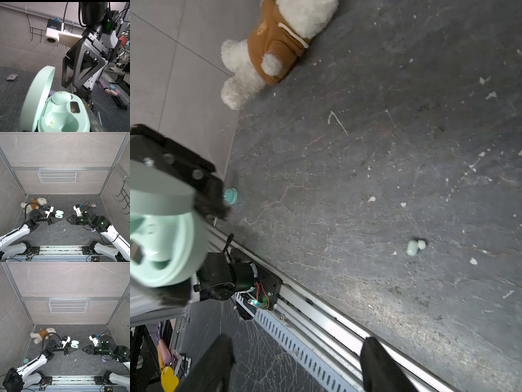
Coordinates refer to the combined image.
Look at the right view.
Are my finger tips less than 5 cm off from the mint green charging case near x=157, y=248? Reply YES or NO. NO
